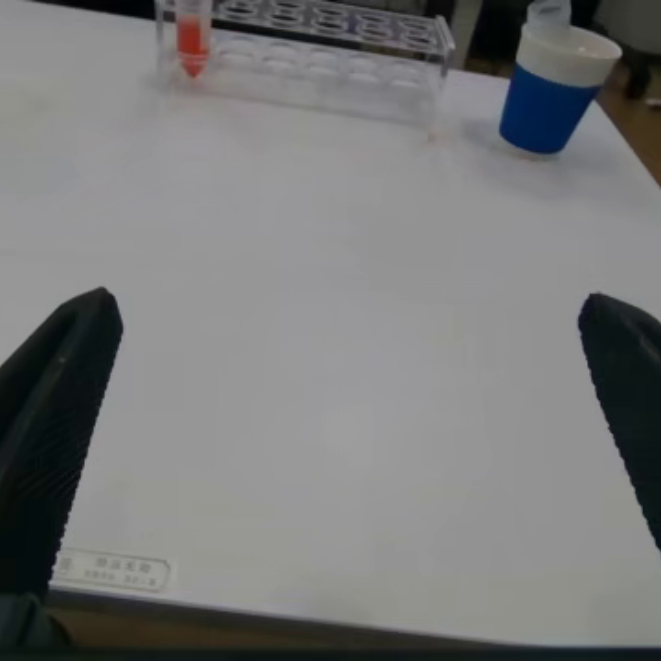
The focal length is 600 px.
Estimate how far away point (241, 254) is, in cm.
36.2
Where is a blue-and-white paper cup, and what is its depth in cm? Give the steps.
Pixel: (564, 61)
Opposite edges: (512, 80), (592, 99)
Apparent size = √((592 - 512)² + (99 - 80)²) = 82 px
Real size ≈ 6.4 cm
Depth = focal length × real size / apparent size = 600 × 6.4 / 82 = 46.8 cm
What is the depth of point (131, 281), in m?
0.33
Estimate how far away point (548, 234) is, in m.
0.43
